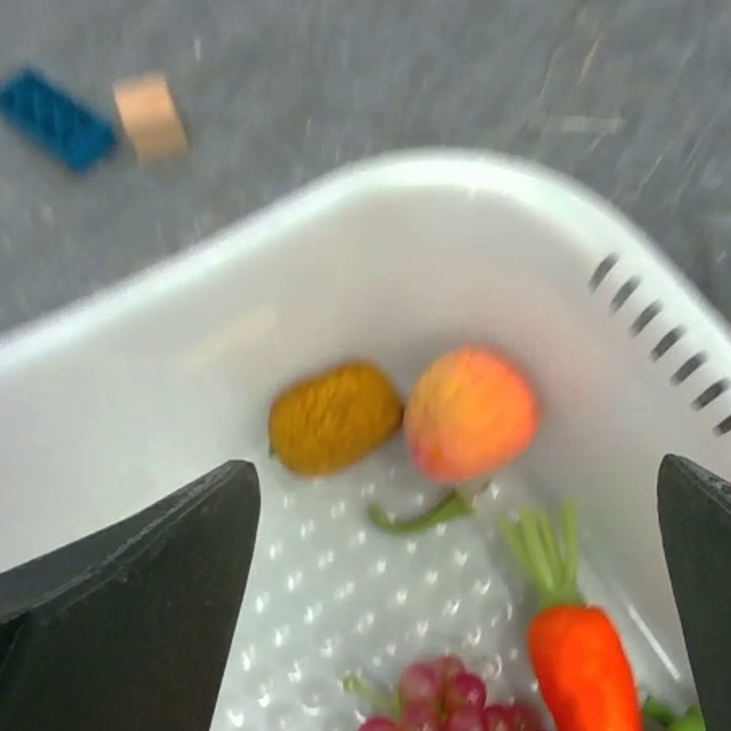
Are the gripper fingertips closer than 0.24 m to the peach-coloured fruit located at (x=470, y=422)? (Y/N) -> Y
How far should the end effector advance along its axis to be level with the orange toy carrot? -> roughly 0.016 m
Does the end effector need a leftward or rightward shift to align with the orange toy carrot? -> right
